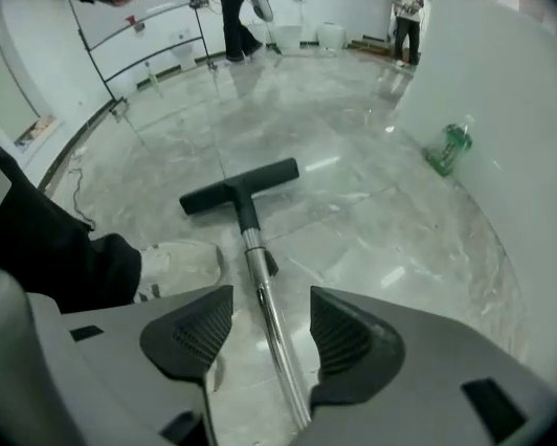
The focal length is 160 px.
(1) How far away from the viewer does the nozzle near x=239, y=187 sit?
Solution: 29.3cm.
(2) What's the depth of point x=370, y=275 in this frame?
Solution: 28.3cm.
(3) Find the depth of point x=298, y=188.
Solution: 38.3cm.
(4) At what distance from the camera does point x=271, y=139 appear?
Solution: 47.9cm.
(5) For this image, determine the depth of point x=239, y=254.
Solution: 31.6cm.
